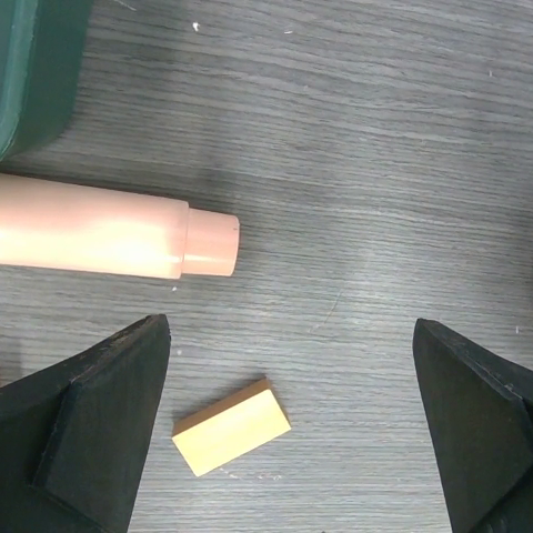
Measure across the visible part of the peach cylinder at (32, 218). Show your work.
Physical size ≈ 3.1 cm
Endpoints: (28, 265), (36, 179)
Size in the image = sqrt((36 - 28)^2 + (265 - 179)^2) = 86 px
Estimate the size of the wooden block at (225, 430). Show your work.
Physical size ≈ 4.9 cm
Endpoints: (181, 452), (278, 404)
Size in the image = sqrt((278 - 181)^2 + (452 - 404)^2) = 108 px
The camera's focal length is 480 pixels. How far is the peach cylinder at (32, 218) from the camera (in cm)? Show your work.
Distance from the camera = focal length * physical size / size in the image = 480 * 3.1 / 86 = 17.3 cm
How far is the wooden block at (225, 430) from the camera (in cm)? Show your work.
Distance from the camera = focal length * physical size / size in the image = 480 * 4.9 / 108 = 21.8 cm
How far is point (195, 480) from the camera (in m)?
0.24
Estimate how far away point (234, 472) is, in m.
0.24
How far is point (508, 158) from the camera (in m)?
0.23
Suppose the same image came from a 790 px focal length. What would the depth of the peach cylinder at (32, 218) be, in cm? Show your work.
Distance from the camera = focal length * physical size / size in the image = 790 * 3.1 / 86 = 28.5 cm
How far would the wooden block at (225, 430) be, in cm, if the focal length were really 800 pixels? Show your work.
Distance from the camera = focal length * physical size / size in the image = 800 * 4.9 / 108 = 36.3 cm
